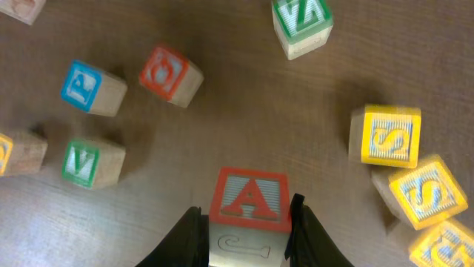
After swapping the positions of the cube at (94,90) and the partly cropped yellow block at (430,196) in an editor, which side of the partly cropped yellow block at (430,196) is the cube at (94,90) on, right or left? -> right
Would swinging the camera right bring the partly cropped yellow block at (430,196) closer to the middle of the image? -> yes
